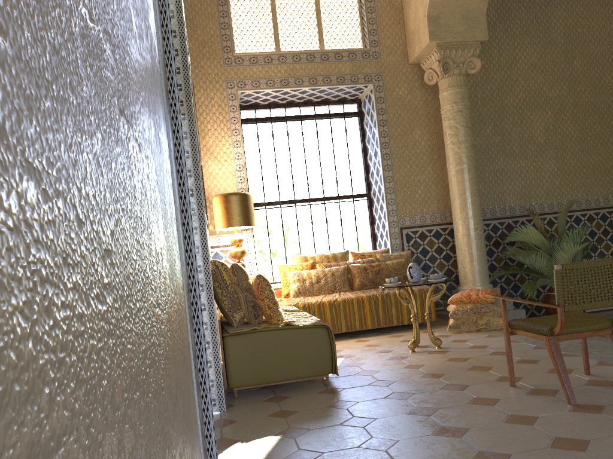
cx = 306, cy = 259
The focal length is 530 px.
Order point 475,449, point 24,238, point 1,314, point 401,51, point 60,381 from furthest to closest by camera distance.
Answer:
point 401,51, point 475,449, point 60,381, point 24,238, point 1,314

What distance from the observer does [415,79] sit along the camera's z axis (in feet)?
36.7

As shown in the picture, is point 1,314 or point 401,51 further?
point 401,51

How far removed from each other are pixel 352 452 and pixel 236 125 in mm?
7934

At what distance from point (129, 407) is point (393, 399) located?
16.1 feet

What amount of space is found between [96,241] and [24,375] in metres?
0.25

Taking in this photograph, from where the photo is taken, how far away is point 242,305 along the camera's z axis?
615cm

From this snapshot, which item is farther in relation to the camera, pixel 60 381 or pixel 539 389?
pixel 539 389

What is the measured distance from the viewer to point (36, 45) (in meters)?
0.42

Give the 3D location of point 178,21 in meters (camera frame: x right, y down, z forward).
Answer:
(-1.31, -2.44, 5.43)

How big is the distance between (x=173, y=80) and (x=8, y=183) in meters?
1.87

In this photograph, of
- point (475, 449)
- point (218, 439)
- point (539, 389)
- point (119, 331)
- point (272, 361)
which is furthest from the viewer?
point (272, 361)

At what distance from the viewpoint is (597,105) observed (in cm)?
1186

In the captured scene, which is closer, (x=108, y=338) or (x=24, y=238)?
(x=24, y=238)

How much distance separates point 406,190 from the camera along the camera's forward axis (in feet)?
36.4

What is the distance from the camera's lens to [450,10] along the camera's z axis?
33.1ft

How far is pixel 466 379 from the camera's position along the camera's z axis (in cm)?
575

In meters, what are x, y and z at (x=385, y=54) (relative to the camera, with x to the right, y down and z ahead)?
(1.66, -4.29, 11.08)

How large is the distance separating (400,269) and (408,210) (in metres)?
1.53

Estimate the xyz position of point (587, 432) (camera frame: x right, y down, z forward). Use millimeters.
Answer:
(2057, 1270, 3878)

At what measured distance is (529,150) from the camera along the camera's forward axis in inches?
455

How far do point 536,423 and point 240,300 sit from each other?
334 cm

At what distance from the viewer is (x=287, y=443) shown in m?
4.33
